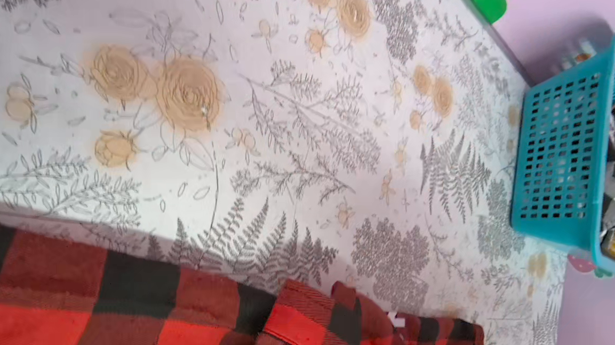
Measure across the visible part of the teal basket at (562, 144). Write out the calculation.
Real size ~ 22.6 cm
Edges: (580, 254), (602, 52)
Size in pixels = sqrt((602 - 580)**2 + (254 - 52)**2) = 203 px
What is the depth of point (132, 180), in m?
0.21
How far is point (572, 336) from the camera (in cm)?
66.9
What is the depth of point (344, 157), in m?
0.31
